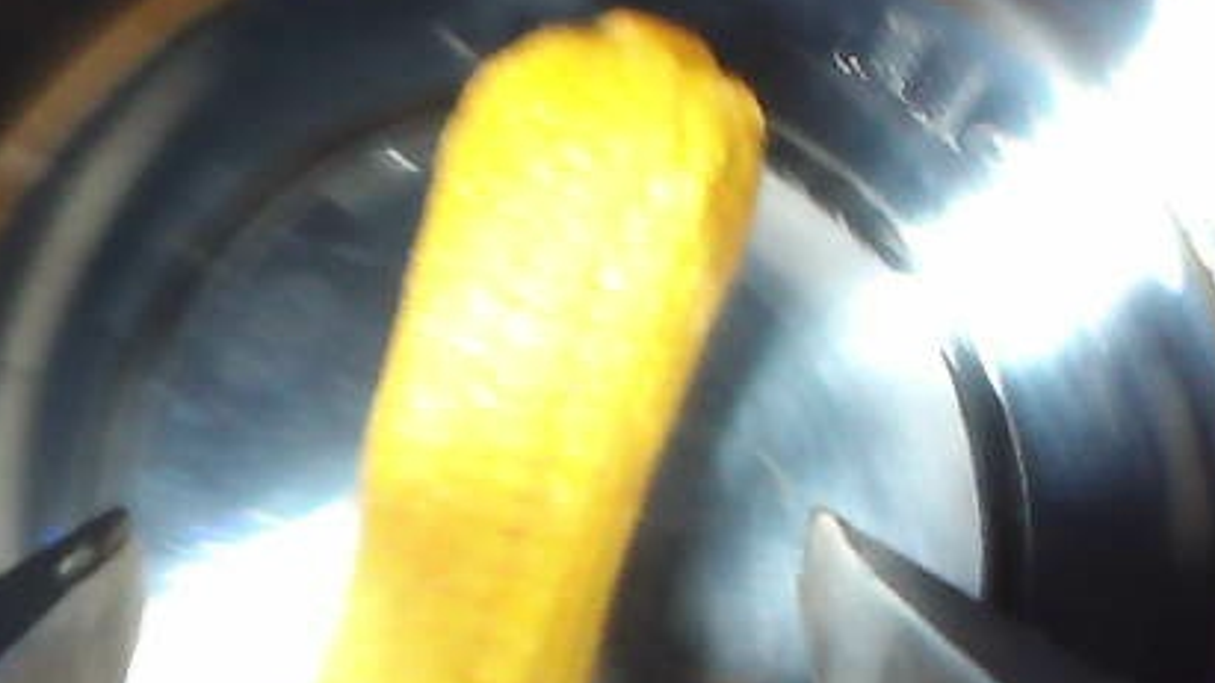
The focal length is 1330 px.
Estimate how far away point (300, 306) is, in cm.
22.3
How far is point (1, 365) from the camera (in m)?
0.202
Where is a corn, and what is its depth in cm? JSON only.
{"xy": [506, 586], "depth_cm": 14.8}
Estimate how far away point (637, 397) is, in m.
0.153
